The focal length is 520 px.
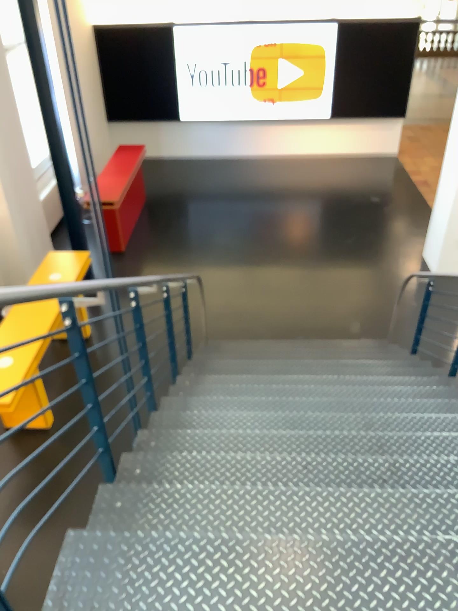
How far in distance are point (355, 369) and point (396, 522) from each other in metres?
2.55

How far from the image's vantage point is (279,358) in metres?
4.65

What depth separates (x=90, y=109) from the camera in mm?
2123

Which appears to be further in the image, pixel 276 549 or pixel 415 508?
pixel 415 508

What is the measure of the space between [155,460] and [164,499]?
1.27ft

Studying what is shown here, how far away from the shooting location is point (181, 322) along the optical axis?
4.33m

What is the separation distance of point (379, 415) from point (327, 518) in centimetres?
127

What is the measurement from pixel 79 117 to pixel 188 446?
1.55 metres

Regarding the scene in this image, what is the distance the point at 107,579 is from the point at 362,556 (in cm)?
75

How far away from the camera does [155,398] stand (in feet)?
11.1

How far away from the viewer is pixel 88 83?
6.88ft

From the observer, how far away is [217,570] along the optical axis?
58.9 inches

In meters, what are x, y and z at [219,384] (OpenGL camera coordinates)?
(-0.06, -0.63, -3.82)

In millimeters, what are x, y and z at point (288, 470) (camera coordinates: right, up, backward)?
(256, -721, -2174)

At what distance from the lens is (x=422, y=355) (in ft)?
15.5

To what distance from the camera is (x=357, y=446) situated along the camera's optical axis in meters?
2.43

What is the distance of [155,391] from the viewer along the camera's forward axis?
3.46 m

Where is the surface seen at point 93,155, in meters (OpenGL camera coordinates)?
(-0.57, 0.61, -2.20)

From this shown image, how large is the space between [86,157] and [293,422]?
1.70 m
